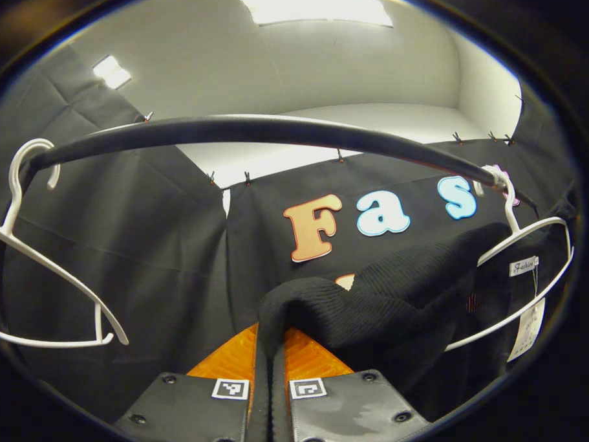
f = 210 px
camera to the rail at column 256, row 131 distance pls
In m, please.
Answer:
The rail at column 256, row 131 appears at a camera distance of 0.094 metres.
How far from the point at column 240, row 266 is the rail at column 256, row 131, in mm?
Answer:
The direct distance between the rail at column 256, row 131 and the point at column 240, row 266 works out to 931 millimetres.
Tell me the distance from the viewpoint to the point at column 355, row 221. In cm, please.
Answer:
The distance between the lens and the point at column 355, row 221 is 82.4 centimetres.
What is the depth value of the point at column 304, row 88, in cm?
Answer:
Seen from the camera, the point at column 304, row 88 lies at a depth of 151.9 centimetres.
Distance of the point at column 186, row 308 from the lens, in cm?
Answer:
The point at column 186, row 308 has a depth from the camera of 63.4 centimetres.
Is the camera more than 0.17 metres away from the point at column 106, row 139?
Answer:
No.
